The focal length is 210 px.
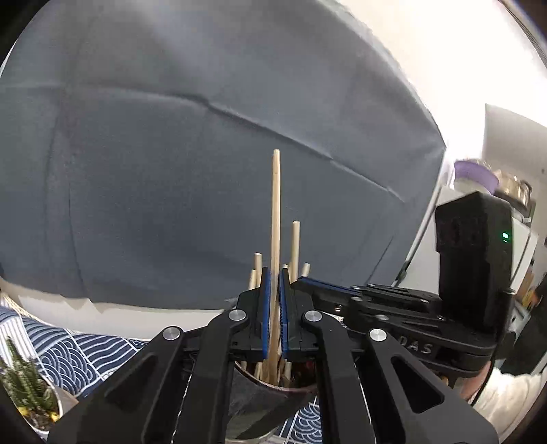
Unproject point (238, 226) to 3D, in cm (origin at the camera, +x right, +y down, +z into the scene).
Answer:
(-4.8, 0.5, 29.3)

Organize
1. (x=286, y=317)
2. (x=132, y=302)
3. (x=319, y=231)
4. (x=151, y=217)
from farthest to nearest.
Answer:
(x=319, y=231), (x=132, y=302), (x=151, y=217), (x=286, y=317)

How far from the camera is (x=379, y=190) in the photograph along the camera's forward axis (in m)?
0.42

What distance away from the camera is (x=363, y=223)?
0.44 meters

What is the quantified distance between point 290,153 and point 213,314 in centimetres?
29.8

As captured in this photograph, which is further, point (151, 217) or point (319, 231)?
point (319, 231)

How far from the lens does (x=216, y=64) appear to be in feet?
0.62

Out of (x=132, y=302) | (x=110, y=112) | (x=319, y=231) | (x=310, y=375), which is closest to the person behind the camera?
(x=310, y=375)

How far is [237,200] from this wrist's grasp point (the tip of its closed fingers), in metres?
0.17

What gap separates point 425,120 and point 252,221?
0.56 m

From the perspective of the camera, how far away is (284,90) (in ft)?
0.79

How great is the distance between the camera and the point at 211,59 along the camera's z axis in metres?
0.18

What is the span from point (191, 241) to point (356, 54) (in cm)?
40.8

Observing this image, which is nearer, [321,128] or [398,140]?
[321,128]

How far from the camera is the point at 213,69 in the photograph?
189 mm

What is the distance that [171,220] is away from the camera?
0.800 ft

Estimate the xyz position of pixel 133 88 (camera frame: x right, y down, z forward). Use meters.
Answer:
(-0.152, -0.146, 0.156)

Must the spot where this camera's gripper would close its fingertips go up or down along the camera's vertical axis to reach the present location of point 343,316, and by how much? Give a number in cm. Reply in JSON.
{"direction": "down", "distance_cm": 2.4}

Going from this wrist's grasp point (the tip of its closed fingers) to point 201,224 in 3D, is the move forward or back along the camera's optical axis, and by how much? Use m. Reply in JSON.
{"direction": "forward", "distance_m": 0.135}

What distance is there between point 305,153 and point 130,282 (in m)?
0.32

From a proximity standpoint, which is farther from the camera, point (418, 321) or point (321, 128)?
point (321, 128)

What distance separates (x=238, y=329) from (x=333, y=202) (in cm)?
32.5

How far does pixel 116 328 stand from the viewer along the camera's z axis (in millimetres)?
227

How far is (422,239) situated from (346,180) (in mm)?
610

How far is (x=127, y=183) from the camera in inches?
7.81

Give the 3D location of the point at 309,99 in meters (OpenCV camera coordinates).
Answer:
(0.052, -0.175, 0.260)

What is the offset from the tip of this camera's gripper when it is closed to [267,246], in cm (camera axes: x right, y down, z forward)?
(-0.7, 0.2, 20.1)
